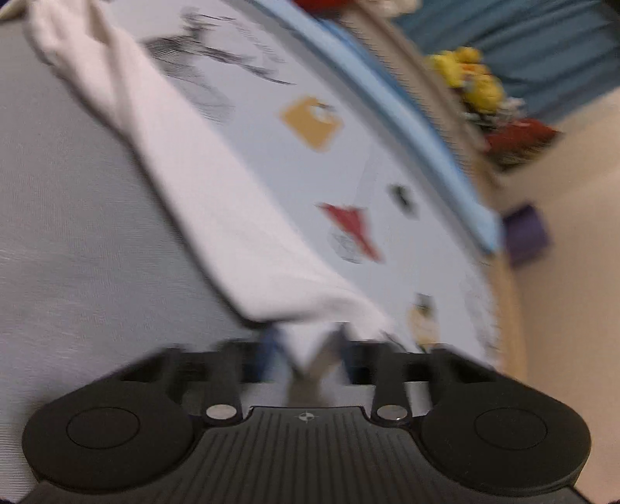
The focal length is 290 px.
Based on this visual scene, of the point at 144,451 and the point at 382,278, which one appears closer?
the point at 144,451

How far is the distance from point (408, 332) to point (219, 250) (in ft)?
0.690

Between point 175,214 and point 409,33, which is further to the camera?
point 409,33

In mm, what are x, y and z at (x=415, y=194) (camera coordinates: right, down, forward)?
(179, -110, 450)

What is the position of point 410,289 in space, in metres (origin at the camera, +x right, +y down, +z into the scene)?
(0.114, 0.033, 0.307)

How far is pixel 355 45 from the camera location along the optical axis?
73.4cm

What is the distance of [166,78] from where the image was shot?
0.194 meters

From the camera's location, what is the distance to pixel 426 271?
35.7 centimetres

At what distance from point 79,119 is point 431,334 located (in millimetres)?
387

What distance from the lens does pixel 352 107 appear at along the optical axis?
0.438 metres

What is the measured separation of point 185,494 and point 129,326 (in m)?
0.109

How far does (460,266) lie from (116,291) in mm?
506

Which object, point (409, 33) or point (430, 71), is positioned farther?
point (409, 33)

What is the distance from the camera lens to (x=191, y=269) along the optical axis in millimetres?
154

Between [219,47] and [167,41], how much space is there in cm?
7.3

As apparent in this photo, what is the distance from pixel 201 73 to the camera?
226mm

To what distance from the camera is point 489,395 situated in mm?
56

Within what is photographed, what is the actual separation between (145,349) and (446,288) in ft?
1.255

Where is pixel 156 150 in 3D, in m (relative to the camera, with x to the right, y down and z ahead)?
(-0.088, -0.064, 0.143)

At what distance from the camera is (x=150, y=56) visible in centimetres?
19.0

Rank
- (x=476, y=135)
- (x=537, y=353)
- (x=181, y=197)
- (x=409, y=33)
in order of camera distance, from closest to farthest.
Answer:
1. (x=181, y=197)
2. (x=537, y=353)
3. (x=476, y=135)
4. (x=409, y=33)

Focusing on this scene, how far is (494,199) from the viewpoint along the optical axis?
1059 millimetres

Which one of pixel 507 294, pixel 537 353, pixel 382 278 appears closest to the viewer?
pixel 382 278
